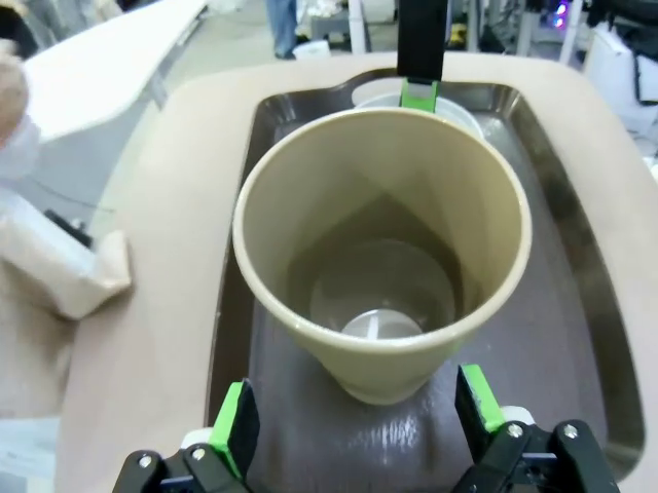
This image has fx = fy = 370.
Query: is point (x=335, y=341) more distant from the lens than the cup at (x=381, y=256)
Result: nope
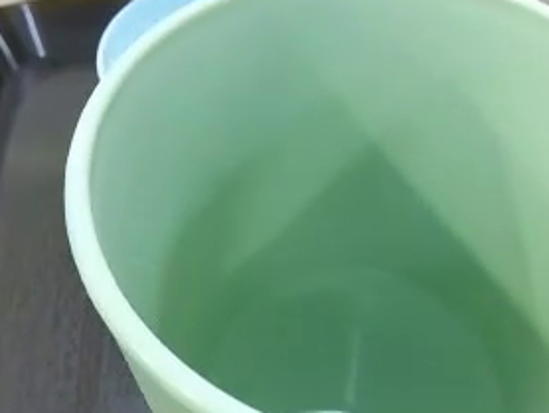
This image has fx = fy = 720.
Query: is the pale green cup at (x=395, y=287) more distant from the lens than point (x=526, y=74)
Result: yep
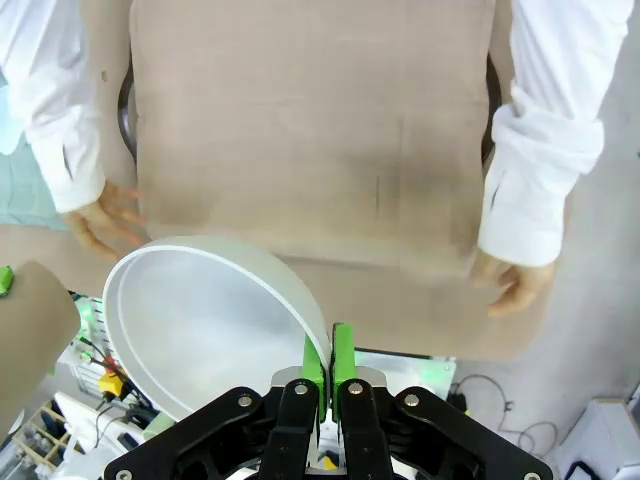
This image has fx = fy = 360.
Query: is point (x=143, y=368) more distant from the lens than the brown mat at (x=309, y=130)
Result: nope
